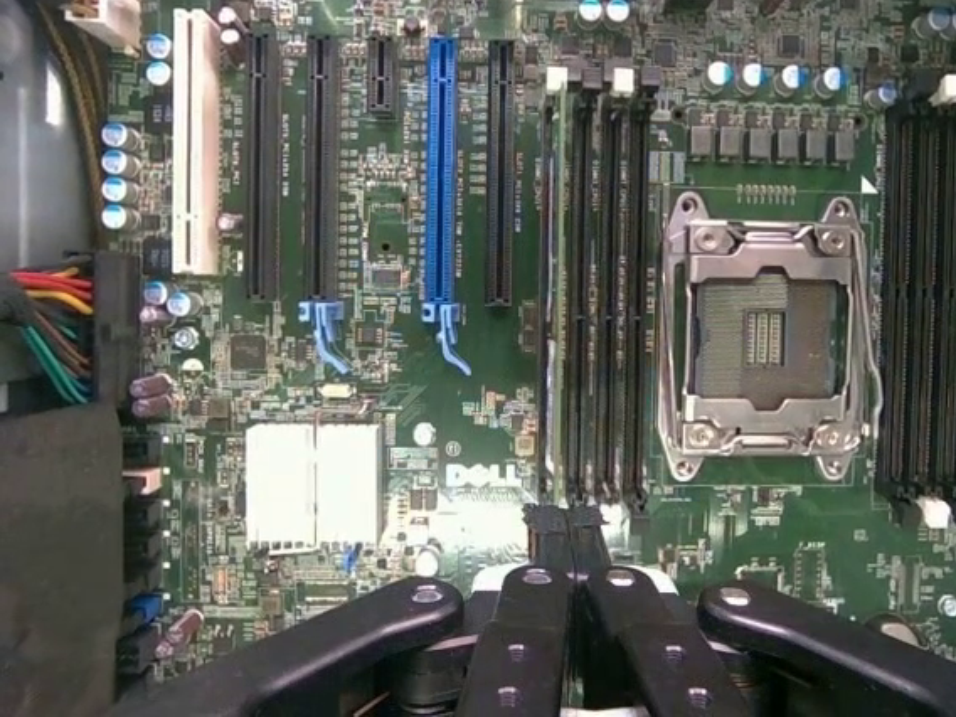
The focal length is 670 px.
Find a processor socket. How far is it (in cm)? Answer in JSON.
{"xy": [776, 372], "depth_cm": 23.9}
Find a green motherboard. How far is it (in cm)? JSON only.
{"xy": [462, 446], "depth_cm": 23.6}
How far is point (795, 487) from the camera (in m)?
0.243
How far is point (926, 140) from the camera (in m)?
0.238
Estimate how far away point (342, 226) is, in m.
0.233
